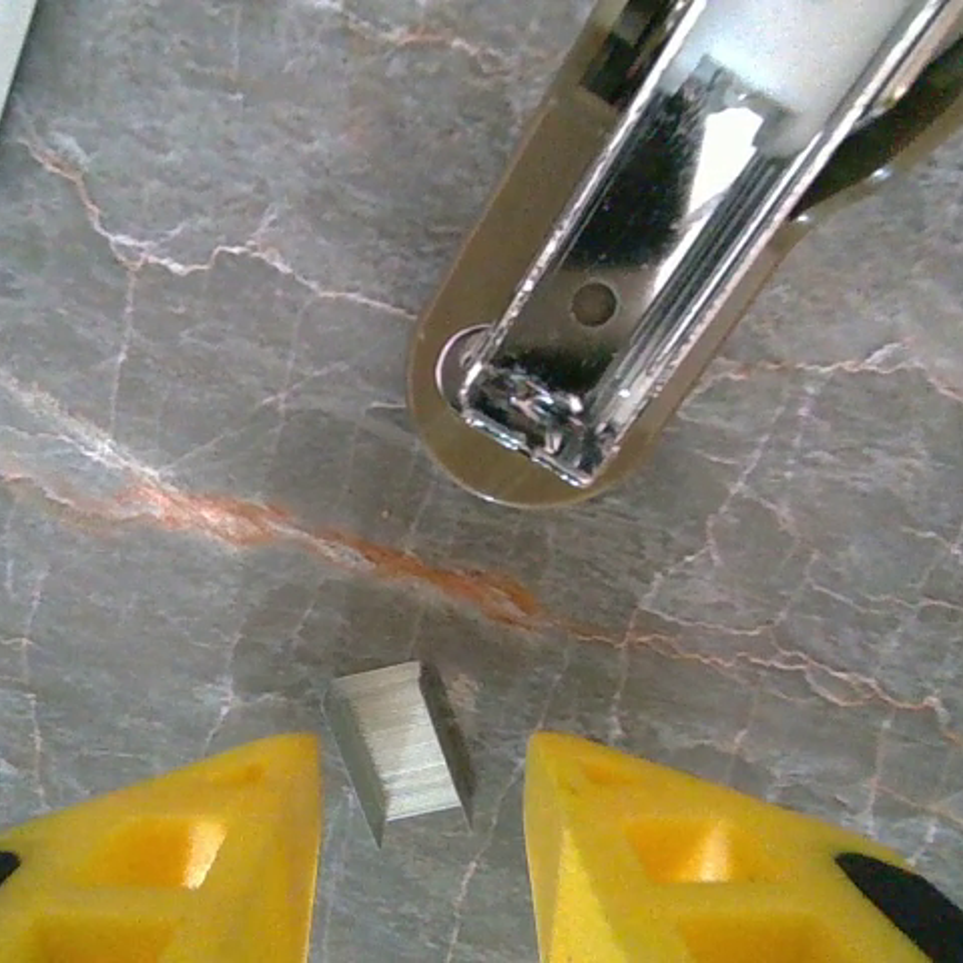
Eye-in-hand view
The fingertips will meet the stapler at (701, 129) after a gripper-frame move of 1 in right, 3 in up and 0 in back.
